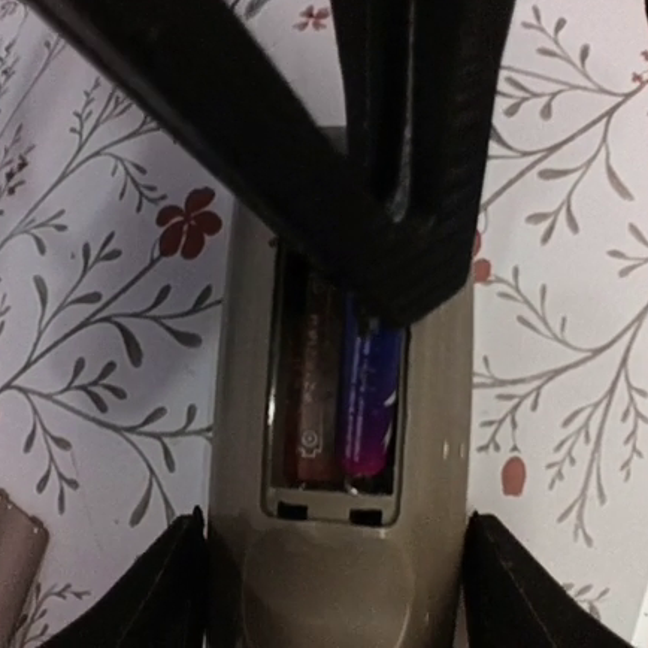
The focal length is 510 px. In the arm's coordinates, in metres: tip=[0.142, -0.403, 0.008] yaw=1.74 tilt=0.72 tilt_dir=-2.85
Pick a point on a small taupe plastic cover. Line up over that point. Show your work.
Small taupe plastic cover: pixel (5, 544)
Where the gripper would land: (336, 540)
Error right in the image ≈ -0.087 m
Error up in the image ≈ -0.014 m
Image right, in the arm's axes = (cos(yaw), sin(yaw)) = (cos(1.74), sin(1.74)) = (-0.168, 0.986)
Image up, in the arm's axes = (-sin(yaw), cos(yaw)) = (-0.986, -0.168)
Move = error right × image right + error up × image up = -0.087 × (-0.168, 0.986) + (-0.014) × (-0.986, -0.168) = (0.028, -0.083) m
Target = tip + move = (0.142, -0.403) + (0.028, -0.083) = (0.170, -0.486) m
Distance to move = √(0.028² + (-0.083)²) = 0.088 m
Lined up already (within 0.02 m)? 0.088 ≥ 0.02, so no
